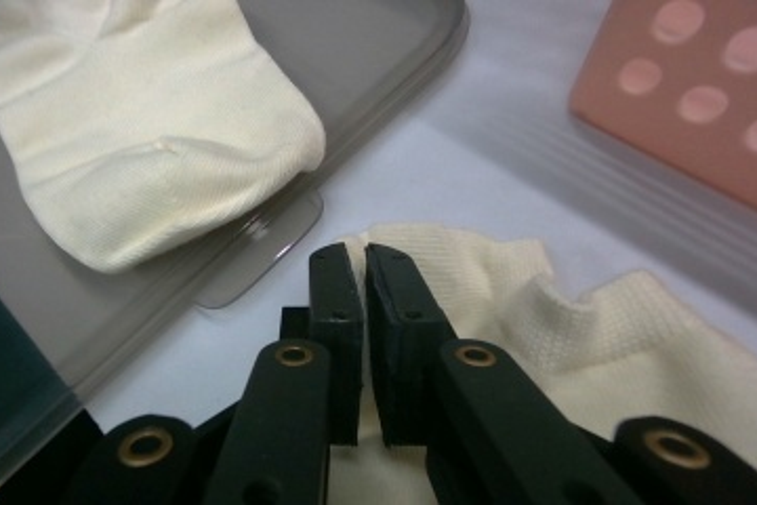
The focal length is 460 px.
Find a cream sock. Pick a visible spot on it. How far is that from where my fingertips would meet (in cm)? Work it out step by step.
Where the fingertips would meet: pixel (352, 279), depth: about 11.2 cm
Cream sock: pixel (158, 123), depth: about 13.4 cm
Ahead = object depth - fingertip depth = 13.4 - 11.2 = 2.2 cm
Right of the fingertips: about -5.5 cm
Down from the fingertips: about -4.4 cm
Total distance = sqrt(ahead^2 + right^2 + down^2) = sqrt(2.2^2 + (-5.5)^2 + (-4.4)^2) = 7.4 cm
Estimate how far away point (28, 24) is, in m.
0.154
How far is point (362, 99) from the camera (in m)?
0.144
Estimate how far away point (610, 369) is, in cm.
8.5
